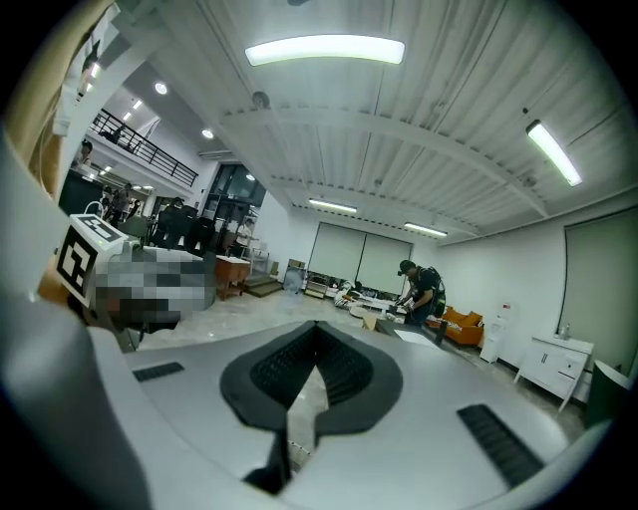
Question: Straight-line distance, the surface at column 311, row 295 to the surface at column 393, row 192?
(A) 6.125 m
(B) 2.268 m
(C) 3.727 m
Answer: C

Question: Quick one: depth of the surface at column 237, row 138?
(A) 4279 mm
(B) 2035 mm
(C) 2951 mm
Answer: B

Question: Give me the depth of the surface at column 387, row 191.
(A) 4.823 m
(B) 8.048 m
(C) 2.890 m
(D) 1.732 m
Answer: C

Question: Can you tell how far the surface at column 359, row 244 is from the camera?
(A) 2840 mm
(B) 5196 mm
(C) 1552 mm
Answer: B

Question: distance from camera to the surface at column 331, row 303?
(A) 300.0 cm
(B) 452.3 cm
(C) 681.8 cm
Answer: B

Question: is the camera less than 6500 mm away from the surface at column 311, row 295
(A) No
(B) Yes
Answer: B

